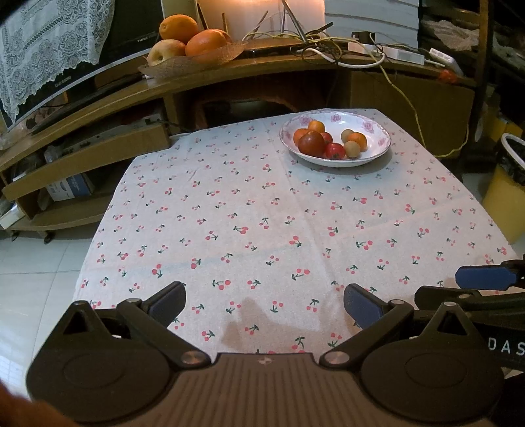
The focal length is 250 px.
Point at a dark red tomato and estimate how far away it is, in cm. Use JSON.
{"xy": [334, 151], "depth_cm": 33.5}
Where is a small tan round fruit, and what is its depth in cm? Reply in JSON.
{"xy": [164, 49], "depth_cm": 35.4}
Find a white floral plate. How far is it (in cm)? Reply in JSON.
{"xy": [336, 120], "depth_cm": 42.3}
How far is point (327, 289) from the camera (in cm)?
22.5
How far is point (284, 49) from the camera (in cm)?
48.4
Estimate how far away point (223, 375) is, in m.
0.05
